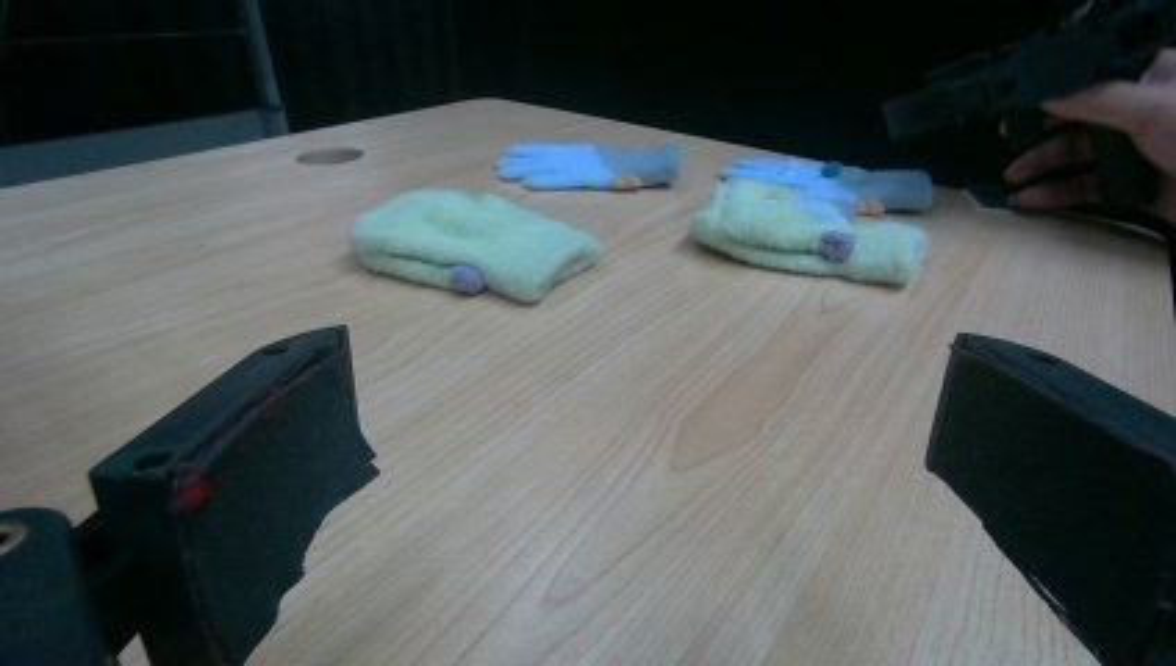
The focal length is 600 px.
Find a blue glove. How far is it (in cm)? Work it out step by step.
Position in the image: (550, 165)
Opposite edges: (497, 167), (678, 167)
Size in pixels = 678 - 497 = 181 px
True size: about 12.8 cm
Depth = focal length * true size / size in pixels = 600 * 12.8 / 181 = 42.4 cm
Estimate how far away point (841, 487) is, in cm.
18.3
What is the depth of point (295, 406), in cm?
7.5
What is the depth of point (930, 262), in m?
0.328
